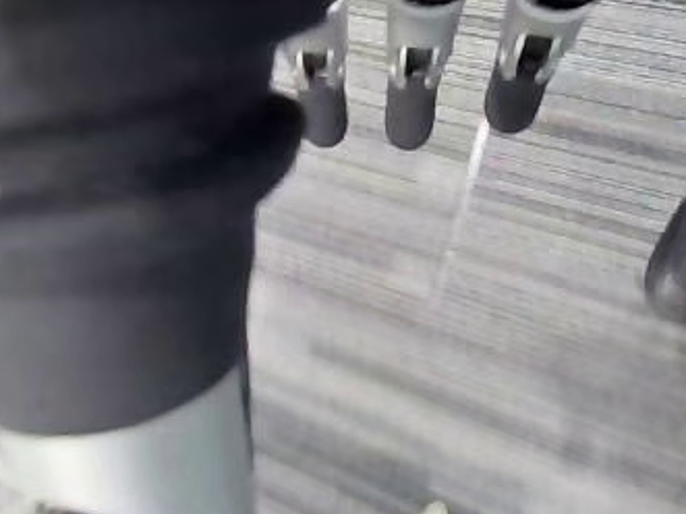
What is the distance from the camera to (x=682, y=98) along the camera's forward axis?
525 millimetres

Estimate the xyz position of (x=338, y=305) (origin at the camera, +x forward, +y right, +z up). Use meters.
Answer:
(0.712, -0.004, -0.054)

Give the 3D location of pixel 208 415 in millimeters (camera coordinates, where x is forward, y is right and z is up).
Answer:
(71, -15, -17)

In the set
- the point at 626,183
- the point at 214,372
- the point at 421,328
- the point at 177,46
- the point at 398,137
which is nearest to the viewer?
the point at 177,46

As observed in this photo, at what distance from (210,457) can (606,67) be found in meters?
0.57

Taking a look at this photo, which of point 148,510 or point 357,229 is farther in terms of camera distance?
point 357,229

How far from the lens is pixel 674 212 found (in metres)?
0.54

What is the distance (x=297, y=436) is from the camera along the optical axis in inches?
30.46

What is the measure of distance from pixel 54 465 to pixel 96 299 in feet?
0.07

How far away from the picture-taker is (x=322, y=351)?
0.73 metres

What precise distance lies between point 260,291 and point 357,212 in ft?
0.54

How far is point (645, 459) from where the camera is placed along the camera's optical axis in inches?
23.36

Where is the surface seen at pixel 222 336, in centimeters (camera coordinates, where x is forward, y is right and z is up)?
(6.9, -1.3, -0.8)

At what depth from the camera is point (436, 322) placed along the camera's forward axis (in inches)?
26.10

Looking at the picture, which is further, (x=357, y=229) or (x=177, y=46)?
(x=357, y=229)

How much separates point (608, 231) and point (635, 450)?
212mm

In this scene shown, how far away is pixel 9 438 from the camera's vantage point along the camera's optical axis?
0.07 m

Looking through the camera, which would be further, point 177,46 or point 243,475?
point 243,475

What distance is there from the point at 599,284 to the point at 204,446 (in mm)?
571

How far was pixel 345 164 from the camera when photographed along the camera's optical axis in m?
0.68

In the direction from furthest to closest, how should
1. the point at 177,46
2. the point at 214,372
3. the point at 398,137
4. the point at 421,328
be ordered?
the point at 421,328
the point at 398,137
the point at 214,372
the point at 177,46

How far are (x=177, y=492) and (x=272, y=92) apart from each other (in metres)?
0.04

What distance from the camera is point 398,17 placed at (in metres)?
0.15
